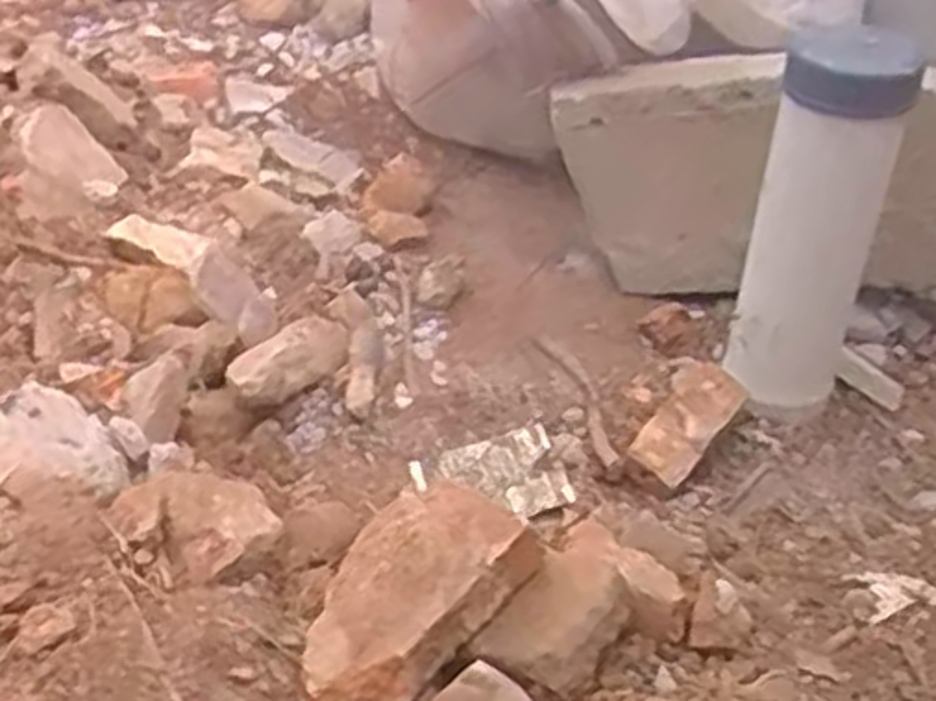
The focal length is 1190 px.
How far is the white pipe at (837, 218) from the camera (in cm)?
90.2
